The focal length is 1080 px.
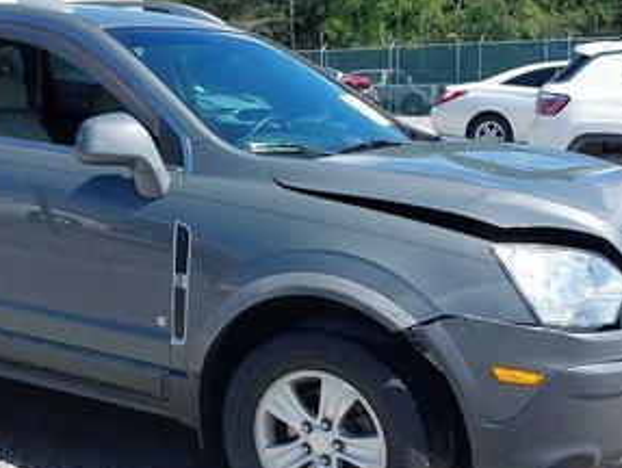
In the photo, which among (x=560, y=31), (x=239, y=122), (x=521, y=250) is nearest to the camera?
(x=521, y=250)

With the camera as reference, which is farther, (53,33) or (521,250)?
(53,33)

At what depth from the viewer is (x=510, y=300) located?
338cm

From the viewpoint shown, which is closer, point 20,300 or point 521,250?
point 521,250

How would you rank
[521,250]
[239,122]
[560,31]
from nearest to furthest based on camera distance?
[521,250] → [239,122] → [560,31]

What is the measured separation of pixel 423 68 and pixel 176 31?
3472 centimetres

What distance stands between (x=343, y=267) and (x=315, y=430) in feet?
1.83

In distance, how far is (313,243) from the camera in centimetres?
361

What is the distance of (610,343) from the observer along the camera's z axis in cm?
344

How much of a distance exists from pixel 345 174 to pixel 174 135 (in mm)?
693

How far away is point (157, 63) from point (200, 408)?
1.39 m

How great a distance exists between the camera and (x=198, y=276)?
380 centimetres

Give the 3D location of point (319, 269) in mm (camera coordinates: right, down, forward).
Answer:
(26, 117, 3560)

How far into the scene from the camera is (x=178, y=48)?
4.51 m

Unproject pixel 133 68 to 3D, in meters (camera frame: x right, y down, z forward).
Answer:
(-0.69, -0.64, 4.16)

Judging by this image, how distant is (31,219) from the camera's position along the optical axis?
4181 millimetres

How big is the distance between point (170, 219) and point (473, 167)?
1108mm

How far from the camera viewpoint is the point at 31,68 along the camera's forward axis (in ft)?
15.1

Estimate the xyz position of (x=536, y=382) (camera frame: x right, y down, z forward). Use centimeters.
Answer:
(68, 45, 336)

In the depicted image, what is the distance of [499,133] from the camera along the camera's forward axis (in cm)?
1596

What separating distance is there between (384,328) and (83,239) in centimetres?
124

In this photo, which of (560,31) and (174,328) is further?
(560,31)

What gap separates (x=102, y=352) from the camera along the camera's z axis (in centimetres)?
405
